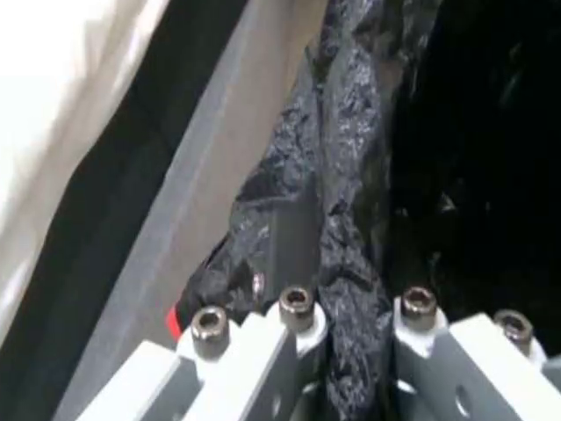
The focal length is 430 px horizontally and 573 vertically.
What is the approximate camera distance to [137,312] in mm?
420

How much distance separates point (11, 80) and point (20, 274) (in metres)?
0.106

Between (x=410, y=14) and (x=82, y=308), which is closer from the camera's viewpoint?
(x=410, y=14)

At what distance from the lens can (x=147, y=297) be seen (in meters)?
0.427

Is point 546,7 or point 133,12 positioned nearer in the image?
point 546,7

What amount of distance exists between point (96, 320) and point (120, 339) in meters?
0.026

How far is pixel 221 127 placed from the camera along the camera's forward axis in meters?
0.549

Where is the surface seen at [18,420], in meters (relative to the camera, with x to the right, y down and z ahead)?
(-0.204, 0.122, 0.340)

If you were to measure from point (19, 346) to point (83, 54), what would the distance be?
0.179 meters

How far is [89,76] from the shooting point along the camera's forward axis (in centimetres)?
34.6

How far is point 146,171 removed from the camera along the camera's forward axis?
1.509ft

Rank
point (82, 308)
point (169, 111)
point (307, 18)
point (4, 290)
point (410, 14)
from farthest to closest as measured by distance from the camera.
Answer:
point (307, 18) → point (169, 111) → point (82, 308) → point (4, 290) → point (410, 14)

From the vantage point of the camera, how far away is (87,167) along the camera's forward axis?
1.276ft

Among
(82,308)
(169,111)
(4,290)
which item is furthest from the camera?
(169,111)

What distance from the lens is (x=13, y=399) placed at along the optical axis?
0.335 meters

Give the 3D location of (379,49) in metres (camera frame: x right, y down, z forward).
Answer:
(0.027, -0.033, 0.115)

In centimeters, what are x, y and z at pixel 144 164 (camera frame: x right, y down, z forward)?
(-14.4, -3.7, 45.6)

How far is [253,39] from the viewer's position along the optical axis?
2.139 ft

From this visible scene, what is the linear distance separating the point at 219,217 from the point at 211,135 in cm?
7.8

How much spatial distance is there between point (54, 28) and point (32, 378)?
0.677ft

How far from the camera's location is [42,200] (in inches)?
13.20

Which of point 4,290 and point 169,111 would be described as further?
point 169,111

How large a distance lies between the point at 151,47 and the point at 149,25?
0.048 meters
